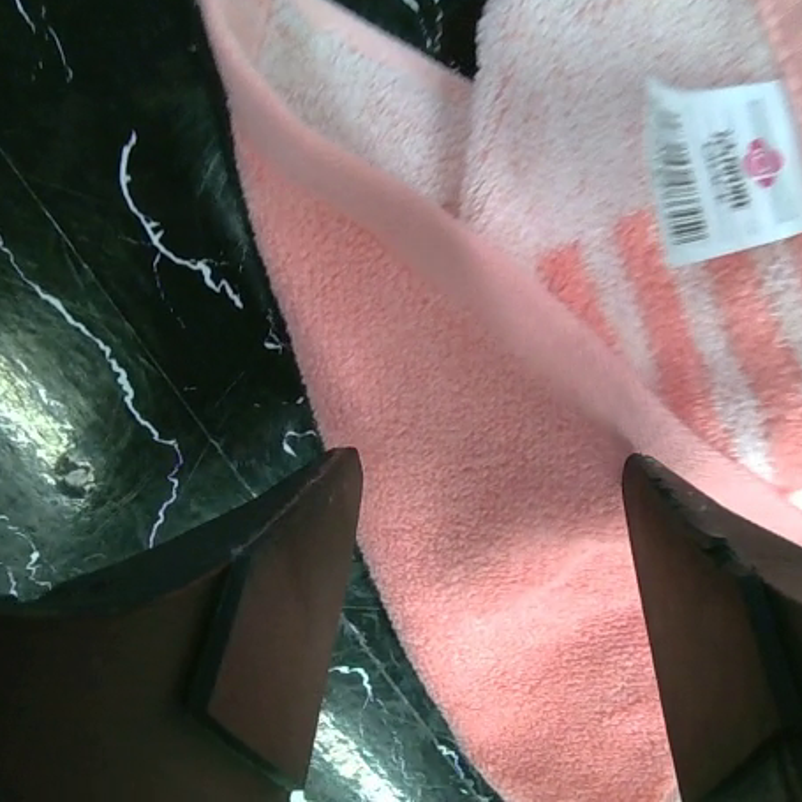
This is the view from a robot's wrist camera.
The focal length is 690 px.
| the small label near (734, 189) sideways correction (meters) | right: 0.048 |
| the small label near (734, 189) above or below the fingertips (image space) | above |
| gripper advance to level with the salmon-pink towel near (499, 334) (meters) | 0.024 |
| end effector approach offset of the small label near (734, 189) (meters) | 0.035 |
